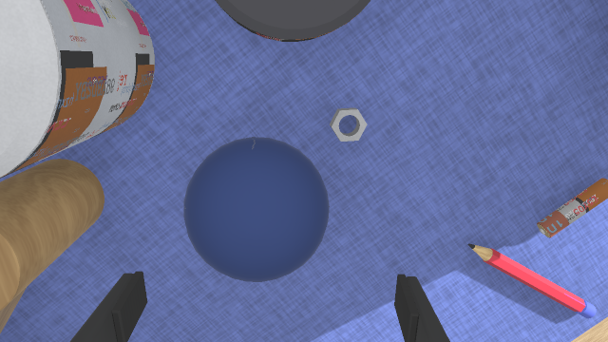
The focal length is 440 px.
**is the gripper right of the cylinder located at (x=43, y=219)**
Yes

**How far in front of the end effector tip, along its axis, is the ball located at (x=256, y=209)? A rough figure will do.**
About 37 mm along the axis.

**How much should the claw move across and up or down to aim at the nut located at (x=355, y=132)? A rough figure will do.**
Shift it 37 mm right and 21 mm up.

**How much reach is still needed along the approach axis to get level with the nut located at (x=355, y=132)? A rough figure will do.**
About 102 mm along the axis.

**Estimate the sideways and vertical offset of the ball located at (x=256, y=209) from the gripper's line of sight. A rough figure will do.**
Jog 8 mm left and 9 mm up.

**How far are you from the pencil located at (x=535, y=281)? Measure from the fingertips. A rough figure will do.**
I'd put it at 187 mm.

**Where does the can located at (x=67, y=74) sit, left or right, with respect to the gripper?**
The can located at (x=67, y=74)? left.

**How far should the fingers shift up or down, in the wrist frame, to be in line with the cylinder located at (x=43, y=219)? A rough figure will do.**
Should be 5 mm up.

